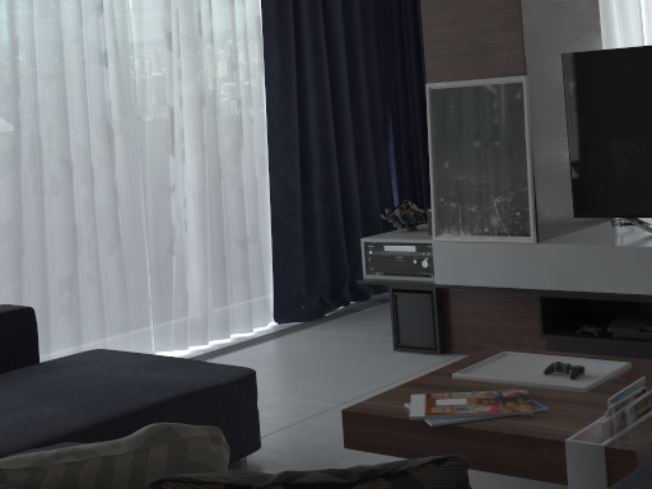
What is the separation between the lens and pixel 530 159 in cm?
472

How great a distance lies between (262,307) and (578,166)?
195cm

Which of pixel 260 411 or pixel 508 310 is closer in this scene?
pixel 260 411

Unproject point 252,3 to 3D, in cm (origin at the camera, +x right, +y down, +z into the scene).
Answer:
(-39, -127, 585)

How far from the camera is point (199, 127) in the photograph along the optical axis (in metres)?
5.53

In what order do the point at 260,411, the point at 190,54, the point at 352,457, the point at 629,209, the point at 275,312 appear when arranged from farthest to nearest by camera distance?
1. the point at 275,312
2. the point at 190,54
3. the point at 629,209
4. the point at 260,411
5. the point at 352,457

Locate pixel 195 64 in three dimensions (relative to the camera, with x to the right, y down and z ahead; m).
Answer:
(-0.65, -0.89, 5.49)

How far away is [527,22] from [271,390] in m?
1.87

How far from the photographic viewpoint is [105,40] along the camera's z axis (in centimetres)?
499

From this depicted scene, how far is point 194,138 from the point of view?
18.2 feet

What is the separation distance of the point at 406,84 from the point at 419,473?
216 inches

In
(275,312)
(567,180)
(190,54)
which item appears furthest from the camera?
(275,312)

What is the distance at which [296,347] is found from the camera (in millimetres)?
5504

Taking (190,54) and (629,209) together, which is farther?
(190,54)

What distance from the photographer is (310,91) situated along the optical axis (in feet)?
20.3

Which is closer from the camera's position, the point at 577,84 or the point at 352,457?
the point at 352,457

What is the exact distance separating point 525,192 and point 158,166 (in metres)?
1.75

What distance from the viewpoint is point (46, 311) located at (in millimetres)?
4837

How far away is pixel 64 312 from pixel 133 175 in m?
0.71

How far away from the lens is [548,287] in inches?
187

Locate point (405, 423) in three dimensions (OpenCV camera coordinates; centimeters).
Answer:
(20, 44, 291)

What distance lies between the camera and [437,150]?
5.01 metres

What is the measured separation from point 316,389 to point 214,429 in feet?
9.34
